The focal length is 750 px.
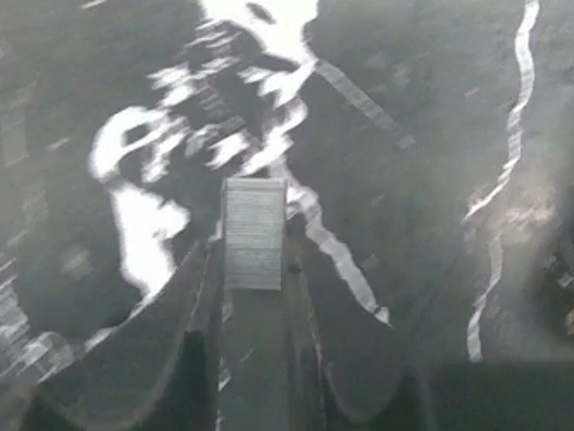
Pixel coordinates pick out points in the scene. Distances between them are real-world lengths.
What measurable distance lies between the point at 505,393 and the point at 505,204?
15.3 centimetres

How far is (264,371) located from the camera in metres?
0.21

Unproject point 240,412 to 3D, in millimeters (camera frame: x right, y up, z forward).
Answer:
(-13, -55, 214)

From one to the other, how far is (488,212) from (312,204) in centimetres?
4.4

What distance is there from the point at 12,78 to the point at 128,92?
3.2 cm

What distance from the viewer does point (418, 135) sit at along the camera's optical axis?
0.19 metres

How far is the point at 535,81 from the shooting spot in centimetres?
17.9

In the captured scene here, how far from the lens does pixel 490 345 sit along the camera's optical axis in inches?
7.84

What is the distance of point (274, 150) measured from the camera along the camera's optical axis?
19.1cm

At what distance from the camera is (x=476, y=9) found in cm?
17.6

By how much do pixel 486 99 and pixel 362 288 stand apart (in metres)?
0.06

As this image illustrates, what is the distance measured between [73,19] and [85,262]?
0.217 ft

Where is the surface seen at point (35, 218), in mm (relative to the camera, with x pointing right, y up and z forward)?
(-70, -1, 205)

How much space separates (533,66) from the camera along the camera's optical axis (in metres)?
0.18

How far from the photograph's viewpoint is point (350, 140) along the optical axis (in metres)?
0.19

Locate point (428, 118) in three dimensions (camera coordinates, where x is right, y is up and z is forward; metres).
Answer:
(0.035, 0.024, 0.185)

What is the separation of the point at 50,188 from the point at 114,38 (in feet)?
0.15

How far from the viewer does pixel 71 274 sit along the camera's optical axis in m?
0.21
